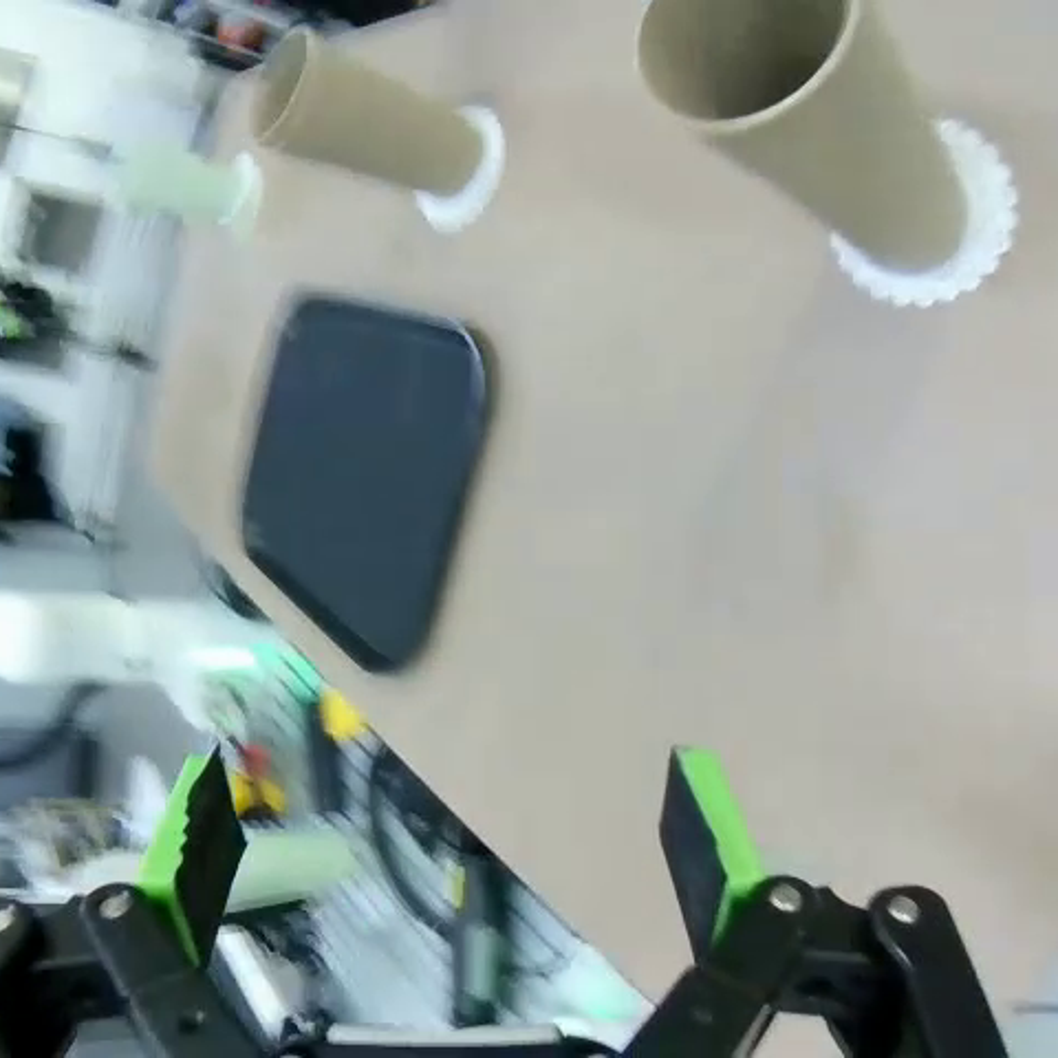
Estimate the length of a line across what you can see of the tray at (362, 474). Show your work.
Physical size ≈ 26.4 cm
Edges: (324, 631), (400, 312)
Size in the image = √((400 - 324)² + (631 - 312)²) = 328 px
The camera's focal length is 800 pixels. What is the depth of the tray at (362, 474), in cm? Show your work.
Depth = focal length × physical size / size in the image = 800 × 26.4 / 328 = 64.4 cm
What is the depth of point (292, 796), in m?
1.006
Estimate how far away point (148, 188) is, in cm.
82.0
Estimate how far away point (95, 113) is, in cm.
337.7
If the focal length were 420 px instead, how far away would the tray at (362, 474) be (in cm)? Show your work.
Depth = focal length × physical size / size in the image = 420 × 26.4 / 328 = 33.8 cm
